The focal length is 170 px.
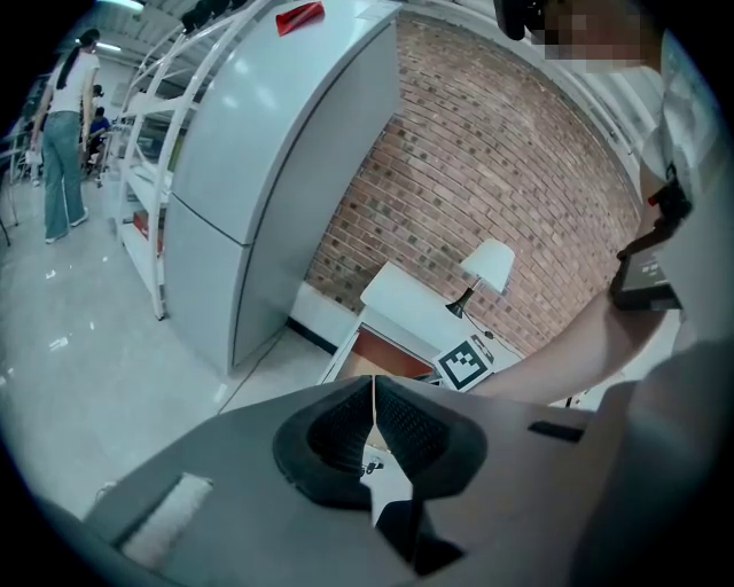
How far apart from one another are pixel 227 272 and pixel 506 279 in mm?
1013

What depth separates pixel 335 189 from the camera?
707 mm

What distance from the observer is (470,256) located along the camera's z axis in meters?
0.689

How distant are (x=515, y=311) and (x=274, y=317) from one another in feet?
4.749

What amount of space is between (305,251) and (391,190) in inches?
21.51

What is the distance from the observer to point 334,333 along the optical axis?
1.110m

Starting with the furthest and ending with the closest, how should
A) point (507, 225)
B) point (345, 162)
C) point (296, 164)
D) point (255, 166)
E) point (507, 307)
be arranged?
1. point (507, 307)
2. point (507, 225)
3. point (345, 162)
4. point (296, 164)
5. point (255, 166)

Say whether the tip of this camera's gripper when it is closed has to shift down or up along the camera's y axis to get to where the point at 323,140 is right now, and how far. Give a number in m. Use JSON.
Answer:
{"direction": "up", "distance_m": 0.518}

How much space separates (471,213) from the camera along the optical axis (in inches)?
31.26

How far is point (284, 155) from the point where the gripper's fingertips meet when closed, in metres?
0.500

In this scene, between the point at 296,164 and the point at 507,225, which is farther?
the point at 507,225

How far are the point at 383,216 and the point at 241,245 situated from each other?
0.700 meters

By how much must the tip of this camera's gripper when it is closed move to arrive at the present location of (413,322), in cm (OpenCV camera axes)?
(10.1, 2.6, 31.8)

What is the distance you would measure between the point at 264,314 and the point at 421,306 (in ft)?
2.332

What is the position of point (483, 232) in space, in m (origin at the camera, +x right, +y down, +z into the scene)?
(0.608, -0.320, 0.811)

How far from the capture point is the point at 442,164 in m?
0.743

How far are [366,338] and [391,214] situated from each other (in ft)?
2.194

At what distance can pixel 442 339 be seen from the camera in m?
0.435

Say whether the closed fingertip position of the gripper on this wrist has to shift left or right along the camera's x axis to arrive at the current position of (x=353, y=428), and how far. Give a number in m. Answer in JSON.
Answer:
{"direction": "left", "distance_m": 0.017}

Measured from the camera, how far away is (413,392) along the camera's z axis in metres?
0.083

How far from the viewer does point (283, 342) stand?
1015 millimetres

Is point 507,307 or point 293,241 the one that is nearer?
point 293,241

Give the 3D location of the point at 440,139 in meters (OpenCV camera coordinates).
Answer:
(0.370, -0.801, 0.697)

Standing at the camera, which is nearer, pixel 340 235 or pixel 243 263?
pixel 243 263

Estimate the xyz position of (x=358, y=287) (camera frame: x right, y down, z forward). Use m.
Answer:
(-0.072, -0.025, 1.031)

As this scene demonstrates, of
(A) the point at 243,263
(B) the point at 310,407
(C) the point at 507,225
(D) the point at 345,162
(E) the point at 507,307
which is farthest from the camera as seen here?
(E) the point at 507,307

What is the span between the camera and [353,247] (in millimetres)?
960
